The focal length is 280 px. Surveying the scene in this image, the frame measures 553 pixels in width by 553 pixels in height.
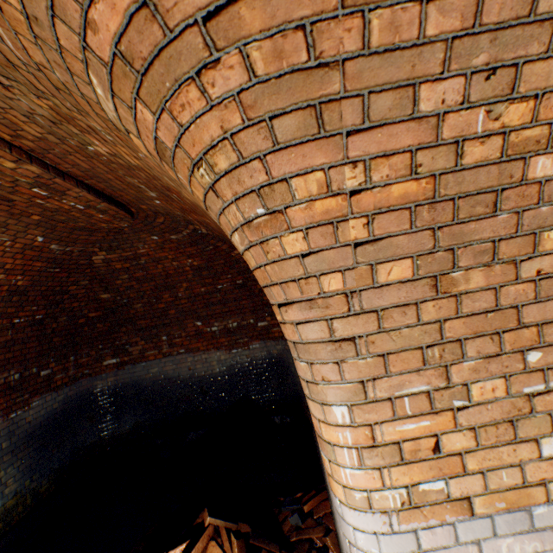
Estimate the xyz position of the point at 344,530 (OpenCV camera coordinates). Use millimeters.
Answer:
(310, 1163, 1264)

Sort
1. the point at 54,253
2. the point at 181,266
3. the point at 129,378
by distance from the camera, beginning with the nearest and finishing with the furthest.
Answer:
the point at 54,253 → the point at 181,266 → the point at 129,378

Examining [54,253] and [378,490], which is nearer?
[378,490]

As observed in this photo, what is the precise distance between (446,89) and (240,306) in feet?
18.2

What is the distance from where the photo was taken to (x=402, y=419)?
1132 mm

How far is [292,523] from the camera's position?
9.75 feet

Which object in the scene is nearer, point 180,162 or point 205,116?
point 205,116

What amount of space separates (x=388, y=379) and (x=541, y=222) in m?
0.82

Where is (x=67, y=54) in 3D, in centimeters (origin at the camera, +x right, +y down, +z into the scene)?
(-72, -77, 96)

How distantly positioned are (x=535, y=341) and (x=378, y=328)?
0.64m

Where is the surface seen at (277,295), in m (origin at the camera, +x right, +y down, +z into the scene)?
(0.01, 0.08, 1.19)

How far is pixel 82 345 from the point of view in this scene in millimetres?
5797

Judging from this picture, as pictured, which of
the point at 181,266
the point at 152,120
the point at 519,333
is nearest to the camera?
the point at 152,120

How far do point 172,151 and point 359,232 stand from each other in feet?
2.59

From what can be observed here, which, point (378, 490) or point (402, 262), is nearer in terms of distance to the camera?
point (402, 262)

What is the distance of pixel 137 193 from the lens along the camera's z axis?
3.15m

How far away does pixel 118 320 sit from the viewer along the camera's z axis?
6.04 meters

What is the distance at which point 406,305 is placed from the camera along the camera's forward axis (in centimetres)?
108

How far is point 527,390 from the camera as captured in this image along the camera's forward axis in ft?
3.70

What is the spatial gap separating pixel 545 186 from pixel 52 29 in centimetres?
175

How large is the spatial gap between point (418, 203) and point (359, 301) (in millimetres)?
411

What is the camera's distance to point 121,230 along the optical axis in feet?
14.9

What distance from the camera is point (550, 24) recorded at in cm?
79
